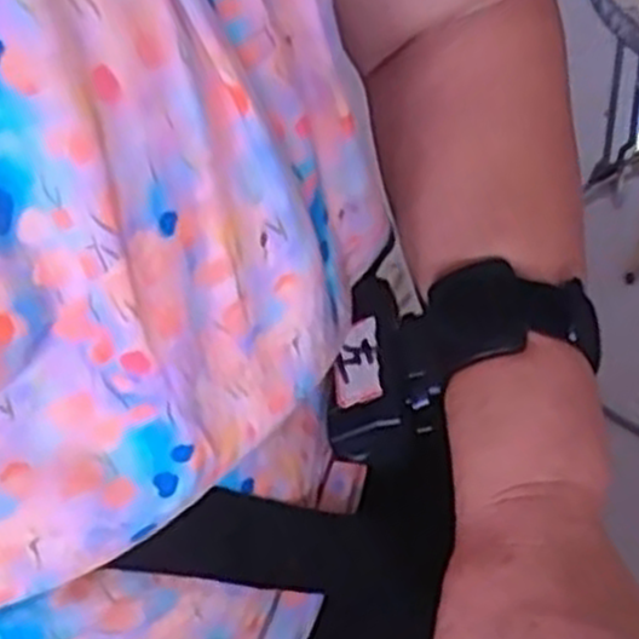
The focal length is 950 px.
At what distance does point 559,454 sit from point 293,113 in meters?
0.134

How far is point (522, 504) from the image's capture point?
29.5cm

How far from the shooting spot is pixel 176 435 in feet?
0.876

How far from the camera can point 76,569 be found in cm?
27.4

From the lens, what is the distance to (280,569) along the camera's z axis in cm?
33.6

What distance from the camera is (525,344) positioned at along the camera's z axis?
1.063ft

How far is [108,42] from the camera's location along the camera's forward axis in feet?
0.714

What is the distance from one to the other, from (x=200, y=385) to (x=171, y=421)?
0.013m

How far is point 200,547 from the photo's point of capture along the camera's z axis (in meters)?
0.313

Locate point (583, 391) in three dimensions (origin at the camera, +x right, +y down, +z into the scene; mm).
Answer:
(92, 25, 324)

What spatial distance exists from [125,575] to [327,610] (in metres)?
0.093

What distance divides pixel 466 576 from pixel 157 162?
0.502 feet

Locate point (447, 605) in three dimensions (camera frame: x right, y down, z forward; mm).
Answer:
(40, 91, 291)

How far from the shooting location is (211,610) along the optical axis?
1.037 feet

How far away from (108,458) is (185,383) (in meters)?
0.031

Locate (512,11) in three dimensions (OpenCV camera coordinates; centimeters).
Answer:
(7.3, -11.3, 37.0)

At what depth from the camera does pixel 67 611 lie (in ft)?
0.918

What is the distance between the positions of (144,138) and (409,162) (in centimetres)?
16.2
